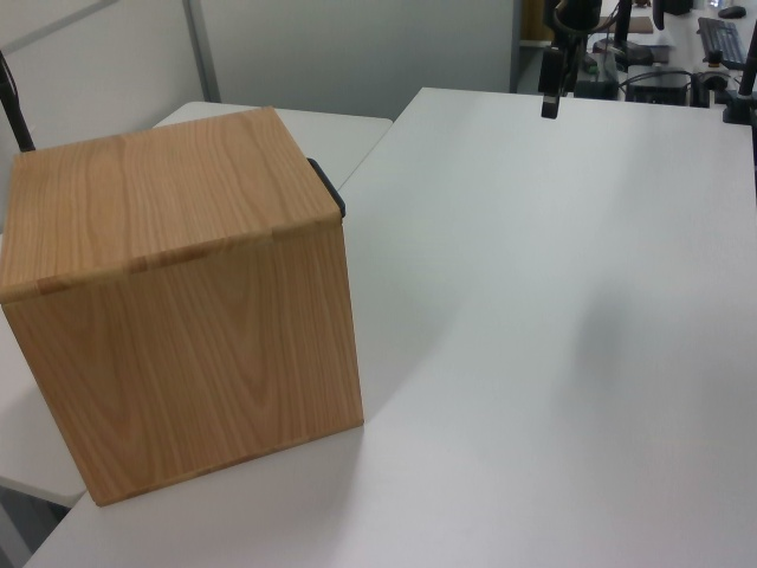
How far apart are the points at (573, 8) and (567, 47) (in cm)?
5.0
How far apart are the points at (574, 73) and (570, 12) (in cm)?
13.9
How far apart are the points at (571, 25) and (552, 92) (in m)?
0.09
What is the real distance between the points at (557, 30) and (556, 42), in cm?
1.5
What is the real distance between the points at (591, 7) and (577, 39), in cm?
6.5
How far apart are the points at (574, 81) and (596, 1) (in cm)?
14.9
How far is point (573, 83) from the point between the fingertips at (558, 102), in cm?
4.5
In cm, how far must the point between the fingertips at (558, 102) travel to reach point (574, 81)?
4.7
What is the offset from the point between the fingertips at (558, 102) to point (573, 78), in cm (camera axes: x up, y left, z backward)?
3.8, -2.4, -1.5
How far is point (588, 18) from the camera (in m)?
0.92
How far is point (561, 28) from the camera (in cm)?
93.4
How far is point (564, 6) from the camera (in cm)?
91.6
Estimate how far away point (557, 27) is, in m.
0.94
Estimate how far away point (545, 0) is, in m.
0.94
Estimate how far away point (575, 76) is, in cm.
104.6
